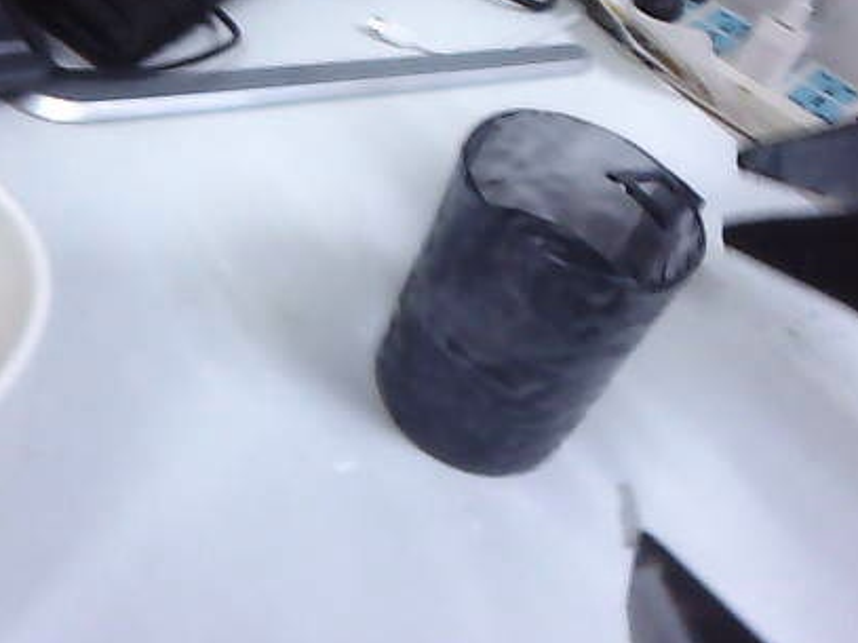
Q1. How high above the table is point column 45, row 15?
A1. Measured up from the table, point column 45, row 15 is at 17 millimetres.

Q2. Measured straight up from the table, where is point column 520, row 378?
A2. Measured up from the table, point column 520, row 378 is at 53 millimetres.

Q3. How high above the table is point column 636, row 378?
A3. Point column 636, row 378 is 0 millimetres above the table.

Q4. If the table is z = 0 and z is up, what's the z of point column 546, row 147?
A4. Point column 546, row 147 is 92 millimetres above the table.

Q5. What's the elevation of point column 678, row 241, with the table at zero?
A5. Point column 678, row 241 is 92 millimetres above the table.

